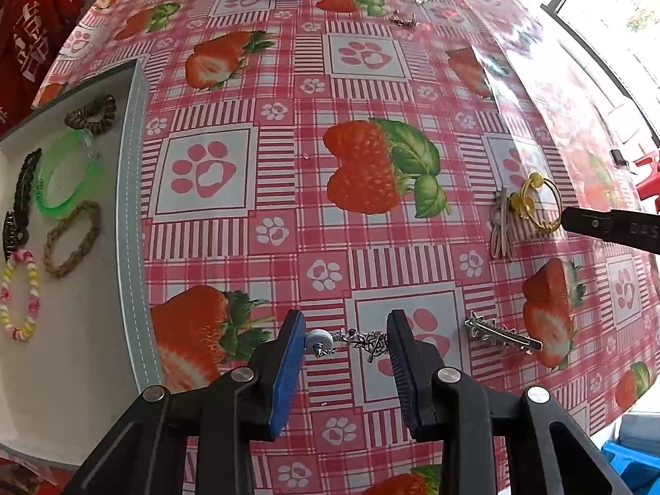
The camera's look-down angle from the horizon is 74°.
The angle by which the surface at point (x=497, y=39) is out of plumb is 90°.
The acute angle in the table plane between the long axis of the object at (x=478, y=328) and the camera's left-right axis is 25°.
